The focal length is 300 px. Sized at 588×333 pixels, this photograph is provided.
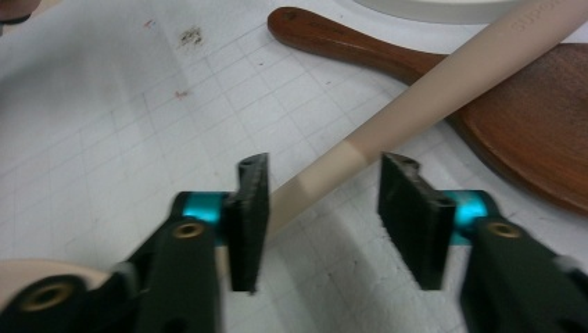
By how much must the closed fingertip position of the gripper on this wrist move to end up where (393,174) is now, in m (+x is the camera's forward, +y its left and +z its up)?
(-0.027, -0.019, 0.004)

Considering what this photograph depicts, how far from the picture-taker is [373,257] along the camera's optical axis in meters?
0.117

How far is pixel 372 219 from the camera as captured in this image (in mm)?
124

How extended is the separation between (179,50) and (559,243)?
0.765 feet

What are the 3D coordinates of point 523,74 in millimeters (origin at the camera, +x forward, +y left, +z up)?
(125, -96, 38)

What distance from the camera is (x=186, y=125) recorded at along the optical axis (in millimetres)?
177

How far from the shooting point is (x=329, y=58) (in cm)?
17.3

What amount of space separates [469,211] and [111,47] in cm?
27.5

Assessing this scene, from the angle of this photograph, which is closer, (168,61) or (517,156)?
(517,156)

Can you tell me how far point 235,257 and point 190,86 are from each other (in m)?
0.151

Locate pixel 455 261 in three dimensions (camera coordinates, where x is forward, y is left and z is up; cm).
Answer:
(9.5, -5.1, -3.0)

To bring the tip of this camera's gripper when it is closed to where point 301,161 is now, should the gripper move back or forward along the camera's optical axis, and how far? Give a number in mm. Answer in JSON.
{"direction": "forward", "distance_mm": 33}

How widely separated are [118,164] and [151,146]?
2.2 centimetres

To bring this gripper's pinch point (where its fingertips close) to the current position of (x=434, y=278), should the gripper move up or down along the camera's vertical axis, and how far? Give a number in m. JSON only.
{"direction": "down", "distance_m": 0.020}

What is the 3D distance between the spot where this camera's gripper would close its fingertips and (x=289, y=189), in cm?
1.3

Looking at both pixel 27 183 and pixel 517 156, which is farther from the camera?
pixel 27 183

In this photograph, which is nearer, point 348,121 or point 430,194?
point 430,194

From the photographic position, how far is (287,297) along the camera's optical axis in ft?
0.387

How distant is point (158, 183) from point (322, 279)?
100 millimetres

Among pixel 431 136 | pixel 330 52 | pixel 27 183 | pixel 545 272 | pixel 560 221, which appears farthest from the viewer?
pixel 27 183

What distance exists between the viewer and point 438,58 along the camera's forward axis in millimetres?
137

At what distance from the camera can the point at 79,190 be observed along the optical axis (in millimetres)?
174

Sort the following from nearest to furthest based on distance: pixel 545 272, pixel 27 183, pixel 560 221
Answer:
1. pixel 545 272
2. pixel 560 221
3. pixel 27 183

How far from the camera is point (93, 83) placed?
8.75 inches

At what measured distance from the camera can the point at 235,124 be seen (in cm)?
16.7

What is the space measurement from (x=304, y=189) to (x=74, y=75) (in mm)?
229

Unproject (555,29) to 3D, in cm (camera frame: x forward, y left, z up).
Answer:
(11.2, -9.8, 5.1)
